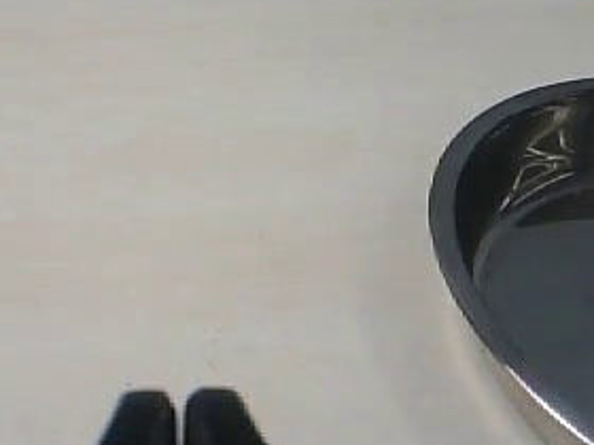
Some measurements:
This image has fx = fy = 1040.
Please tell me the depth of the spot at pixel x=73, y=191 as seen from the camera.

41 cm

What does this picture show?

It shows part of a shiny metal dish on a pale, wood-look surface, with two dark gripper tips at the bottom edge.

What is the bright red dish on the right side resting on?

The dish isn't red but a shiny dark silver-grey, and it rests on a pale surface.

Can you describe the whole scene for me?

A pale, faintly grained surface fills most of the view and is largely bare. On the right, a shiny, curved metal dish is cut off by the edge of the photo. Two dark, blurry gripper tips poke in side by side at the bottom.

